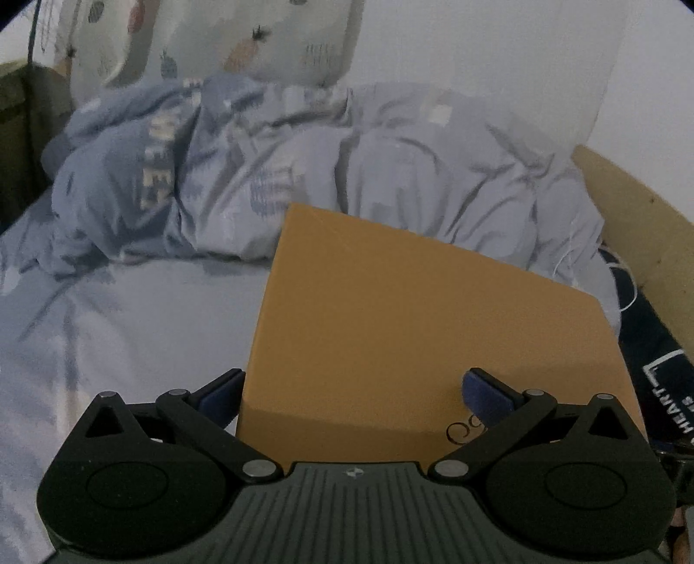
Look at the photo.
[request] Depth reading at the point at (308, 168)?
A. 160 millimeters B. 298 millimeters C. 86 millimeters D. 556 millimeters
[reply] D
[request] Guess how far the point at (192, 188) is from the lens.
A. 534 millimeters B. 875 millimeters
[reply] A
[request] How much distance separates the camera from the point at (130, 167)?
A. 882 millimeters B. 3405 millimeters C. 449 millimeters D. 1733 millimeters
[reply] C
